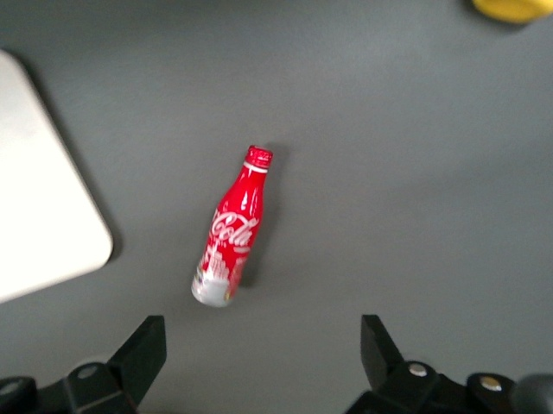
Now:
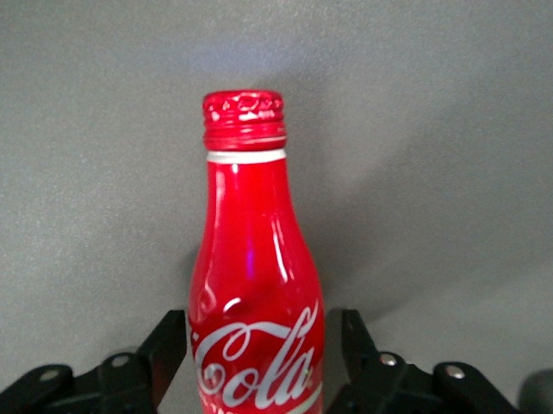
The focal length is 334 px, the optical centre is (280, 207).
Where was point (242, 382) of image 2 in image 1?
[227, 232]
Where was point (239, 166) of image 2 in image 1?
[252, 170]
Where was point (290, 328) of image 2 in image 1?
[248, 222]
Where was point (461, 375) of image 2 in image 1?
on the gripper
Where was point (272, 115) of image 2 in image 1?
[267, 160]
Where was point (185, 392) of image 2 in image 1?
[194, 242]
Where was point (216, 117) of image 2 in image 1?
[251, 154]
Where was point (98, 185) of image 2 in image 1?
[199, 153]
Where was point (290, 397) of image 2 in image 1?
[239, 243]
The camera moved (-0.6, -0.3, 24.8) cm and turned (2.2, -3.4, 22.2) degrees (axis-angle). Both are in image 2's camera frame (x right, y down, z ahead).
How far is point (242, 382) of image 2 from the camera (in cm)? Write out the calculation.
Match in image 1: (227, 232)
Lens distortion: small
Corrected for the turn = (227, 232) rotated by (-2.2, 3.4, -22.2) degrees = (262, 259)
Disparity in y = 259 - 382 = -123 px
Pixels from centre = 259 - 207 = 52 px
Depth = (focal length * move down - pixels from centre * move ahead) / disparity = (334 * (-0.3) - 52 * 24.8) / (-123) = (-100.2 - 1289.6) / (-123) = -1389.8 / (-123) = 11.3 cm
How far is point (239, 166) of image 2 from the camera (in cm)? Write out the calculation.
Match in image 1: (252, 170)
Lens distortion: small
Corrected for the turn = (252, 170) rotated by (-2.2, 3.4, -22.2) degrees = (262, 192)
Disparity in y = 192 - 166 = 26 px
Pixels from centre = 192 - 207 = -15 px
Depth = (focal length * move down - pixels from centre * move ahead) / disparity = (334 * (-0.3) - (-15) * 24.8) / 26 = (-100.2 - (-372)) / 26 = 271.8 / 26 = 10.5 cm
